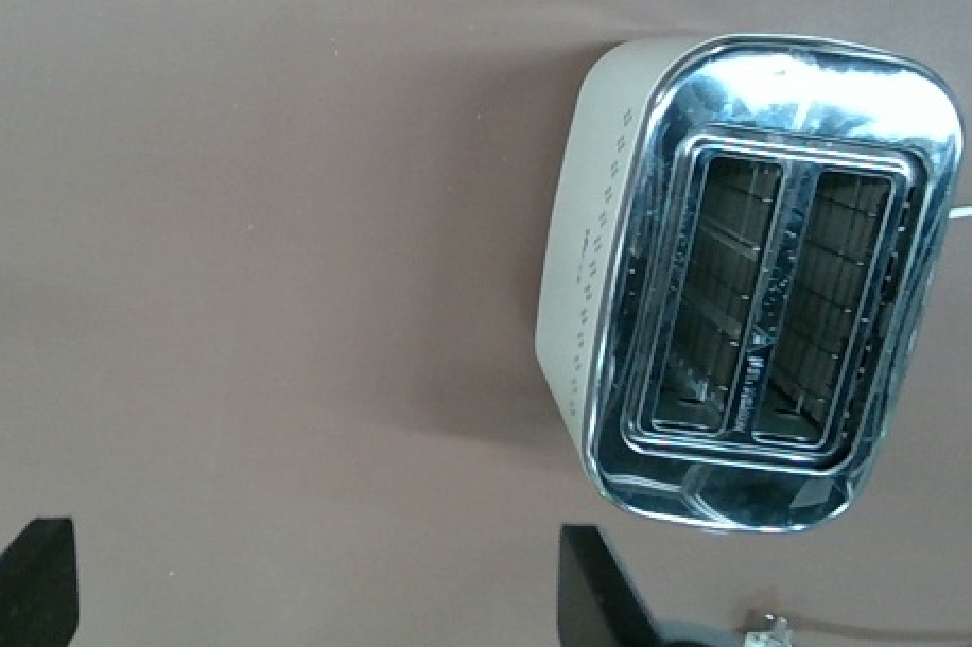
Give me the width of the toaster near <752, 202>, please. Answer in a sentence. My estimate is 21.0 cm.
